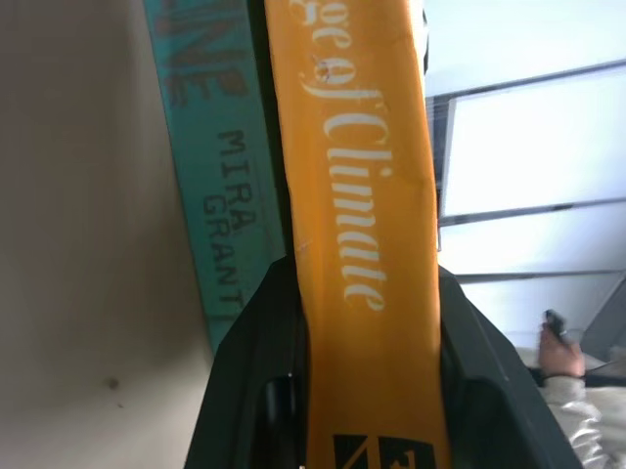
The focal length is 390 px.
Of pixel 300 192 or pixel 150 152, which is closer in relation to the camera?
pixel 300 192

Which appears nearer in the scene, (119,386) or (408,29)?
(408,29)

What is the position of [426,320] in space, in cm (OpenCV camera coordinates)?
(1.8, 1.4, 6.2)

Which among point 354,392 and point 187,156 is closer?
point 354,392

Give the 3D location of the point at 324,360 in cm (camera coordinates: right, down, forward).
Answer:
(0.2, 2.1, 6.6)

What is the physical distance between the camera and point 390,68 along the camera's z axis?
61 millimetres

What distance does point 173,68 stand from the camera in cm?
11.0

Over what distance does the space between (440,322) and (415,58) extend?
4.3 centimetres

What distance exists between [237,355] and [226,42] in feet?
0.260

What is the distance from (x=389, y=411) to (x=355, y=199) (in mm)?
36

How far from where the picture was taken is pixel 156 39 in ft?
0.366

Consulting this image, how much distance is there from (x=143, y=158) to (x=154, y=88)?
0.023m

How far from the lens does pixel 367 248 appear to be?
0.207 feet

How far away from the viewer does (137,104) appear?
0.357 ft

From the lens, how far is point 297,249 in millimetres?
66

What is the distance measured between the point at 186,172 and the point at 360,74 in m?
0.071

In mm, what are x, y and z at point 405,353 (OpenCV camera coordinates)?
(15, 19, 63)

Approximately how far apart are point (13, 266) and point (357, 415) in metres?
0.072

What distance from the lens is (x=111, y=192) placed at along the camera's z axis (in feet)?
0.325

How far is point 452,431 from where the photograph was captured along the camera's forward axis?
0.199 ft

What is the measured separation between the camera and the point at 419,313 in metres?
0.062
